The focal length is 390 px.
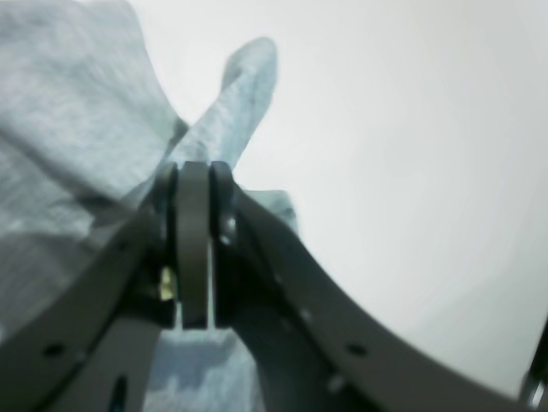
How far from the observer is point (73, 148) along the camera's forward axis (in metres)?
0.18

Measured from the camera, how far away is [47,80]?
0.587ft

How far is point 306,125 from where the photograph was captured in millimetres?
258

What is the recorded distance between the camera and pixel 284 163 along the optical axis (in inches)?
9.91

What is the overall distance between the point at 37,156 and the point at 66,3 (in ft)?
0.26

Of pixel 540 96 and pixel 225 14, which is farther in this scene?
pixel 540 96

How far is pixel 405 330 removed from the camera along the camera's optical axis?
30.9 cm

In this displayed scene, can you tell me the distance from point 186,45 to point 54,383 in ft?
0.68

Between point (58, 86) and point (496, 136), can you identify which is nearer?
point (58, 86)

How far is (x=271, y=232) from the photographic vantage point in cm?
9.1

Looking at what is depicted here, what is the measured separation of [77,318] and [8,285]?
150mm

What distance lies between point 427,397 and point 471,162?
31.4 centimetres

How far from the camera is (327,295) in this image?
0.234 feet

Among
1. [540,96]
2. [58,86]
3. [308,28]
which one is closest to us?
[58,86]

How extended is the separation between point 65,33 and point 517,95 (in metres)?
0.34

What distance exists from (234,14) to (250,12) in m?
0.01

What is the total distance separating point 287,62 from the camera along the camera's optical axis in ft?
0.81

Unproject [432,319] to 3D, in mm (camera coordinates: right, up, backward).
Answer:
(124, -90, -322)

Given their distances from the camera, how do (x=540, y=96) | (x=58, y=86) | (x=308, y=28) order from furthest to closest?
(x=540, y=96) → (x=308, y=28) → (x=58, y=86)

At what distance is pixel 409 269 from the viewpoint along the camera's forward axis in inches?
12.05

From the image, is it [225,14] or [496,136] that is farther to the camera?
[496,136]

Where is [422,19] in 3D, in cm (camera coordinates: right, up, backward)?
(10.6, 13.4, -29.7)

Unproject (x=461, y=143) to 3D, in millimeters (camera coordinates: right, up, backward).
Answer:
(144, 48, -322)
